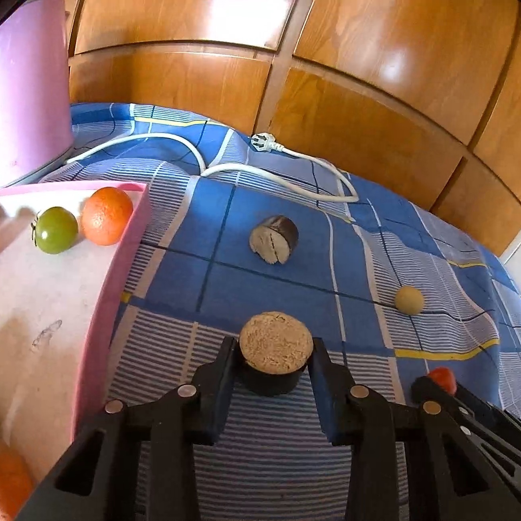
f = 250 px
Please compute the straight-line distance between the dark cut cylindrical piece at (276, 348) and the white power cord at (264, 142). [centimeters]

33.0 centimeters.

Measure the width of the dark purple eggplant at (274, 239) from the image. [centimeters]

3.0 centimeters.

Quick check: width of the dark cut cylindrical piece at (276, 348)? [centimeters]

3.1 centimeters.

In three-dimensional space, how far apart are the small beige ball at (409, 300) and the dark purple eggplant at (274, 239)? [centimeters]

12.3 centimeters.

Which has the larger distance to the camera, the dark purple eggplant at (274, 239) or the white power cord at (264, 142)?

The white power cord.

